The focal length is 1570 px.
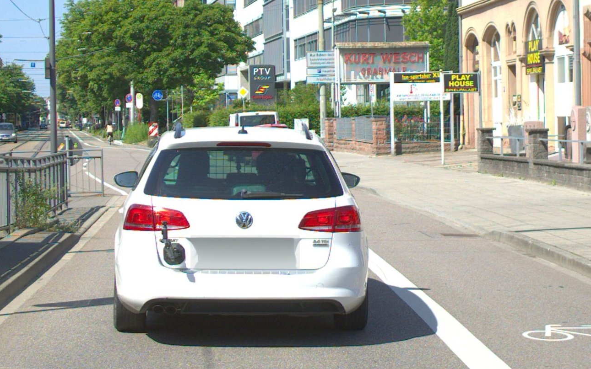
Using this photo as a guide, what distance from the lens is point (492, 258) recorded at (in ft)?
54.4

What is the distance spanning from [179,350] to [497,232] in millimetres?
11061

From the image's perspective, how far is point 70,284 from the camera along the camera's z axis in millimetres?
13904

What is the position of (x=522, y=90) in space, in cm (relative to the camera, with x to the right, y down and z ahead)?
(690, -284, 4781)

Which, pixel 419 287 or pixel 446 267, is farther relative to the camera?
pixel 446 267

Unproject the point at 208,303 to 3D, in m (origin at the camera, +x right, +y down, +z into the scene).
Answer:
(-0.53, 0.72, 9.52)

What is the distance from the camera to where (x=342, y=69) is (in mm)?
74334

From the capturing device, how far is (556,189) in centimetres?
2810

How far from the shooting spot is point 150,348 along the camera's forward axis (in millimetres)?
10100

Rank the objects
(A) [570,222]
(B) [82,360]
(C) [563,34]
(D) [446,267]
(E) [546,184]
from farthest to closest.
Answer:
(C) [563,34] > (E) [546,184] > (A) [570,222] > (D) [446,267] > (B) [82,360]

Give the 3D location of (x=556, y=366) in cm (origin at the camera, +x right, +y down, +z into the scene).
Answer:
(157, 109, 950)

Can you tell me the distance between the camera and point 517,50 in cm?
4842

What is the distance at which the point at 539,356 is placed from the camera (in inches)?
388

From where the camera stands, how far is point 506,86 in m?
52.0

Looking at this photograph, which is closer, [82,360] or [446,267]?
[82,360]

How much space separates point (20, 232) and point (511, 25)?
108ft

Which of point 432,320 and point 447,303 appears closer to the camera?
point 432,320

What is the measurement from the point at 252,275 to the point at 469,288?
458 cm

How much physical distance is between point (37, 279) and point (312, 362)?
5144mm

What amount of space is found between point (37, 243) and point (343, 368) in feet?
26.1

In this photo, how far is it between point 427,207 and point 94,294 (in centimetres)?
1354

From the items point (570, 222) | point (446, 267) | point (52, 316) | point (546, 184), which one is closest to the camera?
point (52, 316)

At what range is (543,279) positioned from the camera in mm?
14439
